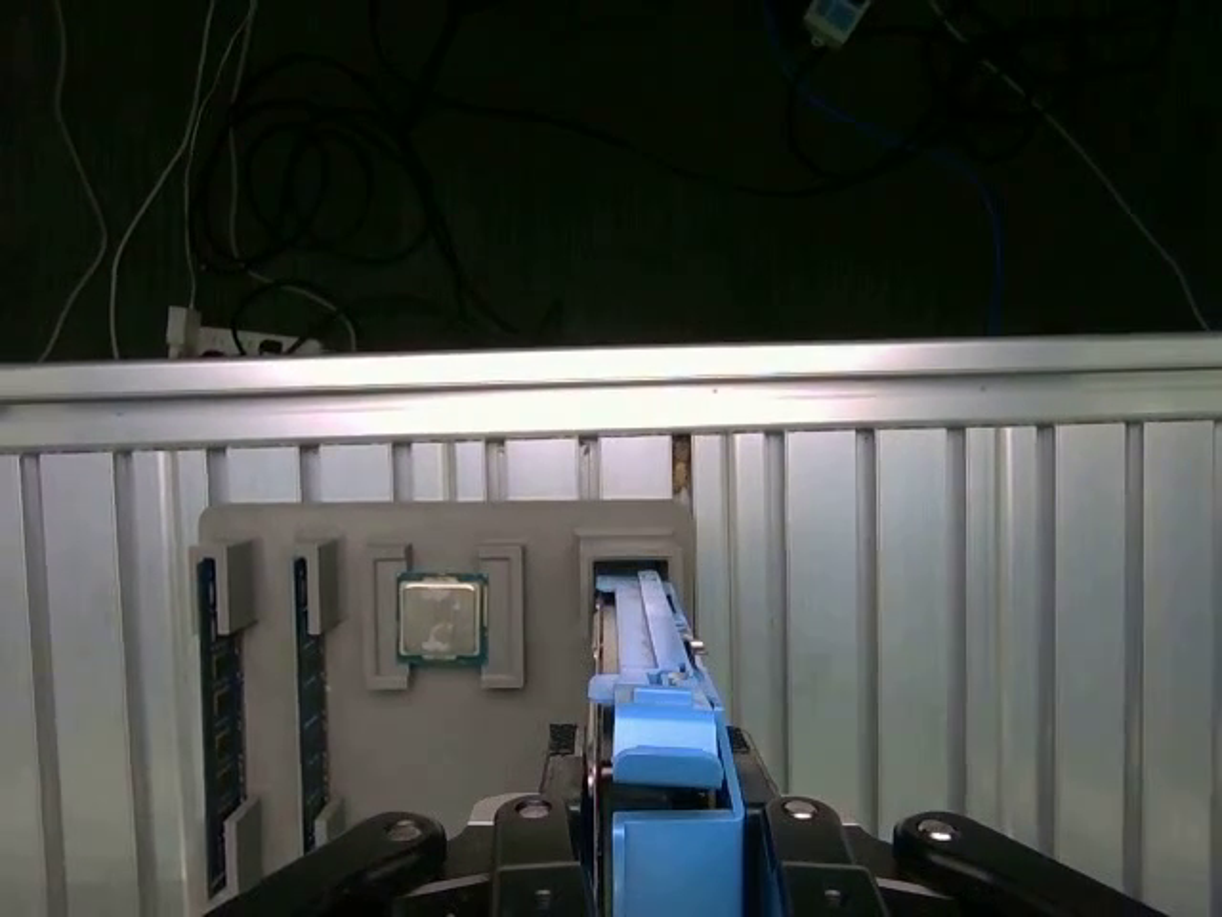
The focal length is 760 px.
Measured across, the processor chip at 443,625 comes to 3.4 cm.
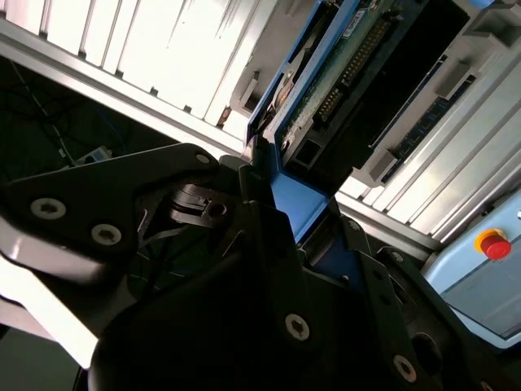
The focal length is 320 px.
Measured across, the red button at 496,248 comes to 2.9 cm.
